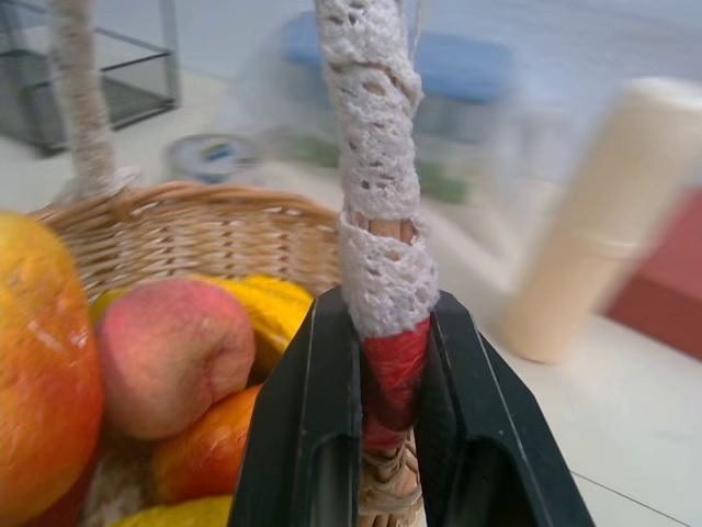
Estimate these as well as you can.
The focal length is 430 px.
### For this image, determine the depth of the small red-yellow mango at (44, 362). (Unit: centimetres) Round it. Answer in JSON.
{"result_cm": 13}

### For this image, determine the depth of the surface at (79, 318). (Unit: centimetres) Round it. Answer in JSON.
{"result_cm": 15}

### For this image, determine the depth of the surface at (88, 449). (Unit: centimetres) Round it. Answer in JSON.
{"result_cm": 14}

### For this image, determine the depth of the surface at (375, 111). (Unit: centimetres) Round it. Answer in JSON.
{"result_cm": 6}

